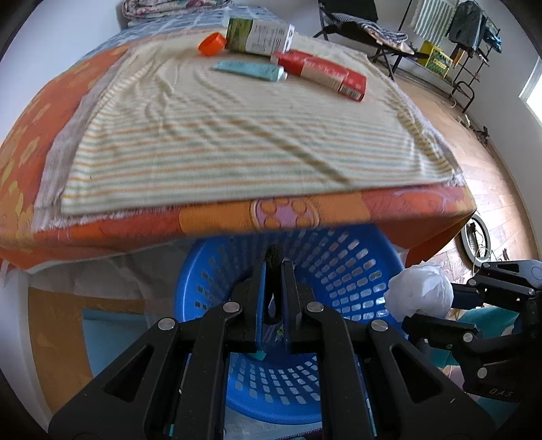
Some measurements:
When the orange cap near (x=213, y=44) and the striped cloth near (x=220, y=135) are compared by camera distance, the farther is the orange cap.
